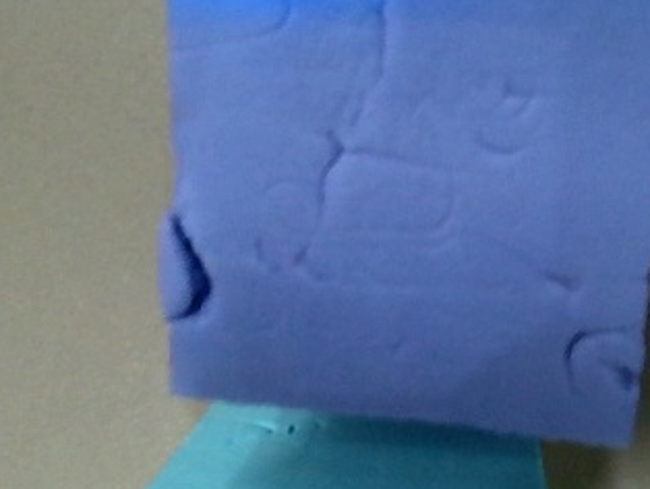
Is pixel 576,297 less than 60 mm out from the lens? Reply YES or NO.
NO.
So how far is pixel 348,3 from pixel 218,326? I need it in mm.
42
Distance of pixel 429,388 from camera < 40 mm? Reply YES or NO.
NO.
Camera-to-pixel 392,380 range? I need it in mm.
98
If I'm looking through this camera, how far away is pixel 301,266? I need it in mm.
98
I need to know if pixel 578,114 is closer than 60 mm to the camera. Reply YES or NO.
NO.
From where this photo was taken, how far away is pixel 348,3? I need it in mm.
92
